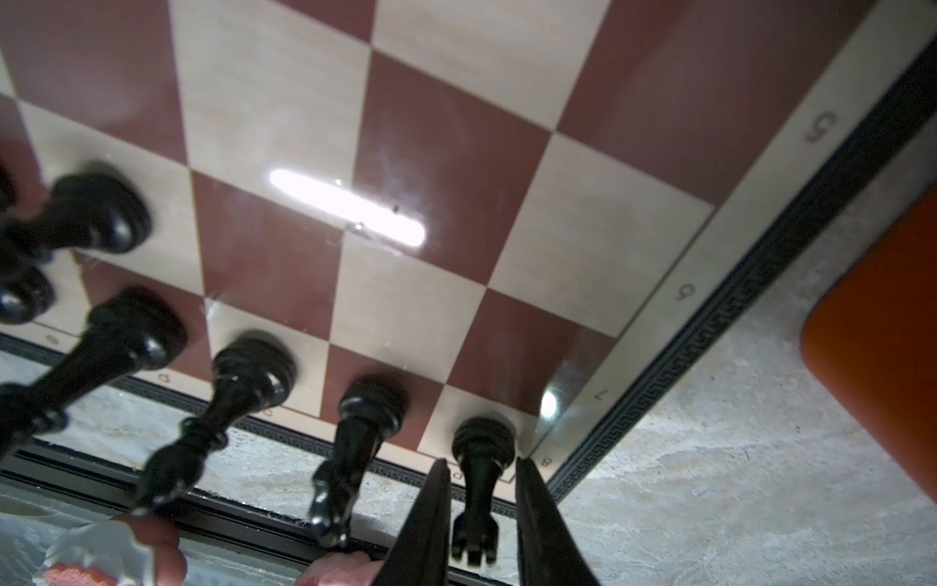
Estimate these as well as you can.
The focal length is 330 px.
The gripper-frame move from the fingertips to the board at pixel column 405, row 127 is 1.2 centimeters to the left, 8.5 centimeters up and 0.0 centimeters forward.
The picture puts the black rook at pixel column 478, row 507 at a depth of 7.8 centimeters.
